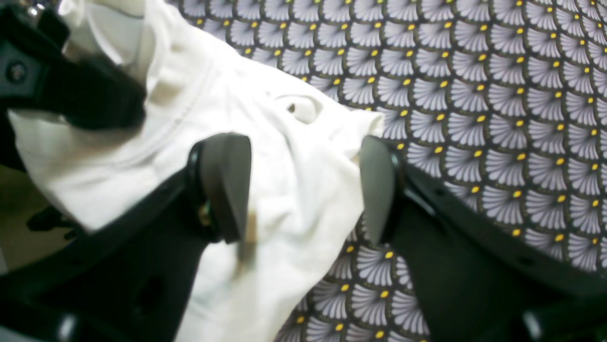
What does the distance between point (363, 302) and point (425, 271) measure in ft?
0.401

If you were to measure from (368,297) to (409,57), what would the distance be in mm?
187

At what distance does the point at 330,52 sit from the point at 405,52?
0.061 metres

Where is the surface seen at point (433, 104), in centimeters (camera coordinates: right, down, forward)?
(10.0, -5.2, 20.1)

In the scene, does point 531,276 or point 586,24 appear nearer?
point 531,276

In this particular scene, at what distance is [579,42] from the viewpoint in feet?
0.644

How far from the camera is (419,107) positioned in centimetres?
20.2

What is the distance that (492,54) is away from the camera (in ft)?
0.664

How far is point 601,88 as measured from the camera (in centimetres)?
18.8

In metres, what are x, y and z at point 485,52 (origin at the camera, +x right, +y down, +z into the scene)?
(0.143, -0.093, 0.203)

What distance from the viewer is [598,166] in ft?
0.588

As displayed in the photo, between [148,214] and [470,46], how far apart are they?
9.71 inches

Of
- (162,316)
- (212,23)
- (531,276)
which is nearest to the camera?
(531,276)

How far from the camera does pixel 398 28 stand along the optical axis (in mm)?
216

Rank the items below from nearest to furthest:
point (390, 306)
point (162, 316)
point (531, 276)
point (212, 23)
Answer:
point (531, 276) → point (162, 316) → point (390, 306) → point (212, 23)

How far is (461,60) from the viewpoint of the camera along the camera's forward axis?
0.670ft

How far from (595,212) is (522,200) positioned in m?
0.047

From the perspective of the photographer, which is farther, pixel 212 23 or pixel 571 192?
pixel 212 23

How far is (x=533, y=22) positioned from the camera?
0.667ft

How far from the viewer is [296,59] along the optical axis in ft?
0.735

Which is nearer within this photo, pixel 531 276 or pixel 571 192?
pixel 531 276

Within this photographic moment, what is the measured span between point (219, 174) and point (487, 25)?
244mm

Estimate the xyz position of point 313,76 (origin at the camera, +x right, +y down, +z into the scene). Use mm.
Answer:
(8, -80, 219)
